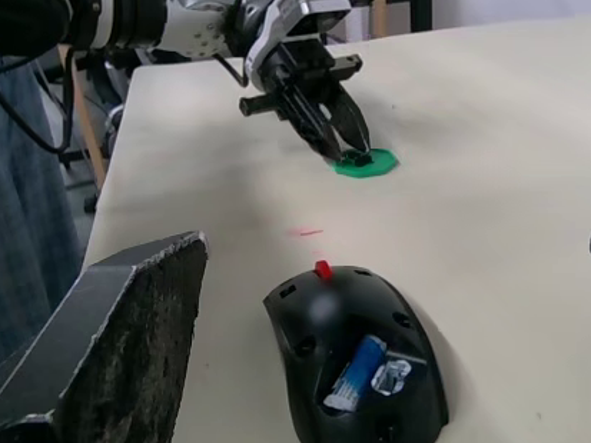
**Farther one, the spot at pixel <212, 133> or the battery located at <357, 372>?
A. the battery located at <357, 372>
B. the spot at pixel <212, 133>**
B

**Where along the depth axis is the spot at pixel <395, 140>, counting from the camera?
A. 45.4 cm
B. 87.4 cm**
A

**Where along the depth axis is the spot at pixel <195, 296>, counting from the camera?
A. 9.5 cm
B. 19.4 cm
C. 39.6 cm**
A

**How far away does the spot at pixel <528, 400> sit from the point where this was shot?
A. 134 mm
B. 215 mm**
B

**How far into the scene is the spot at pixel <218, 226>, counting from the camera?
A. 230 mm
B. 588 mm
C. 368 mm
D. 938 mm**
C

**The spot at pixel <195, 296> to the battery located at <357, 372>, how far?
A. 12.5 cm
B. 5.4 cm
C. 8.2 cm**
A

